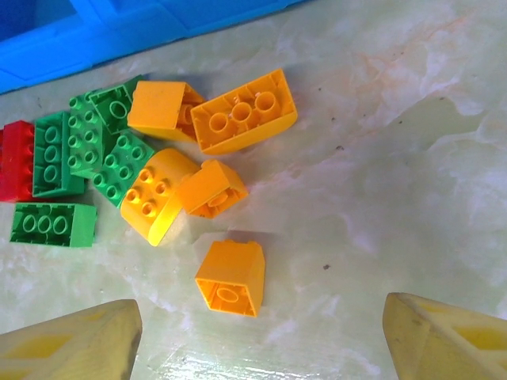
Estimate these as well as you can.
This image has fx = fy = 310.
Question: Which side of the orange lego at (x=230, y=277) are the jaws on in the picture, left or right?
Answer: right

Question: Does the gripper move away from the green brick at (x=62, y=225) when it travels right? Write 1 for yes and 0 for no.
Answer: 1

